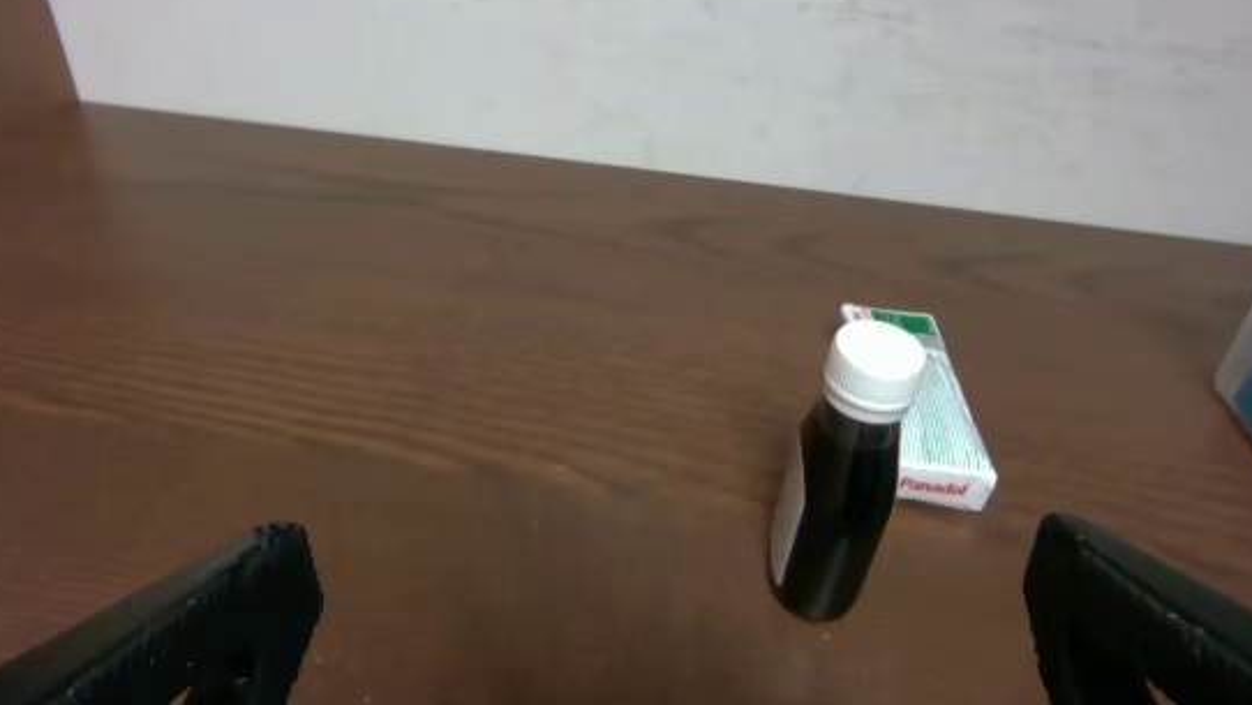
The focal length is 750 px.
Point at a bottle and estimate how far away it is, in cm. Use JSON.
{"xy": [837, 498], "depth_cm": 24.7}
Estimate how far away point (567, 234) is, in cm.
51.7
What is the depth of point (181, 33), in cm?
60.6
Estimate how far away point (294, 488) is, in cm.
31.0
